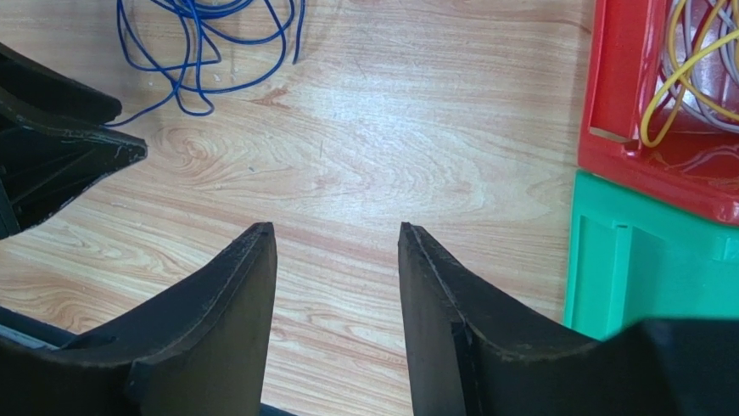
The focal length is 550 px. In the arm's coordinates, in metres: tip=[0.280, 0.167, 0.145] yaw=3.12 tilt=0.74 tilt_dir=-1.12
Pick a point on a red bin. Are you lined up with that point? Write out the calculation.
Red bin: pixel (629, 20)
Going straight down, the gripper lands at: (442, 146)
Offset right in the picture ≈ 0.073 m
Offset up in the picture ≈ 0.057 m
Picture right, in the arm's axes = (cos(yaw), sin(yaw)) = (cos(3.12), sin(3.12)) = (-1.000, 0.022)
Picture up, in the arm's axes = (-sin(yaw), cos(yaw)) = (-0.022, -1.000)
Move = offset right · picture right + offset up · picture up = 0.073 · (-1.000, 0.022) + 0.057 · (-0.022, -1.000) = (-0.074, -0.055) m
New position = tip + move = (0.280, 0.167) + (-0.074, -0.055) = (0.206, 0.112) m
Distance to move = √((-0.074)² + (-0.055)²) = 0.092 m
Lined up (within 0.02 m)? 0.092 ≥ 0.02, so no
